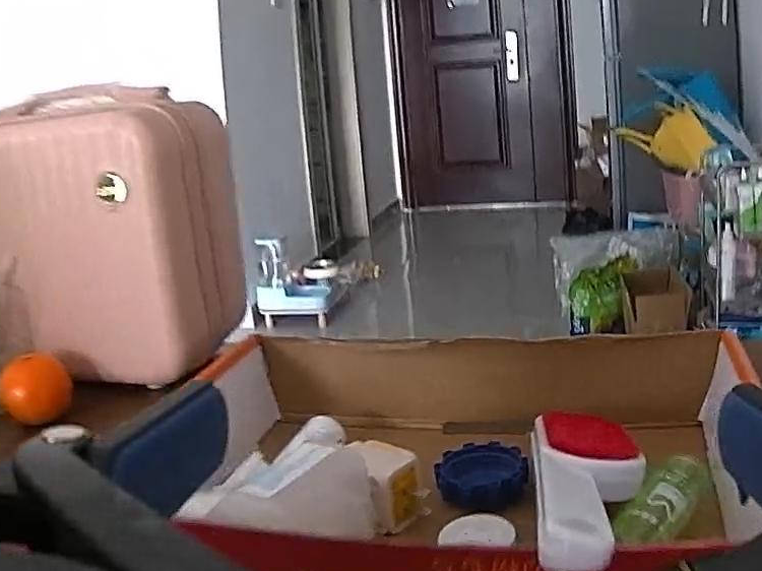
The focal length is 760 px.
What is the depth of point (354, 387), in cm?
51.6
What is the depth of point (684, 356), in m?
0.47
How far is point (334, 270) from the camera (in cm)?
323.4
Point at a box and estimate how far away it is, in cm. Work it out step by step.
Pixel: (655, 296)
Edge pixels: (622, 304), (690, 298)
Apparent span = sqrt((690 - 622)^2 + (304 - 298)^2) = 68 px
Actual span ≈ 21.4 cm
Depth = focal length * actual span / apparent span = 760 * 21.4 / 68 = 239.2 cm
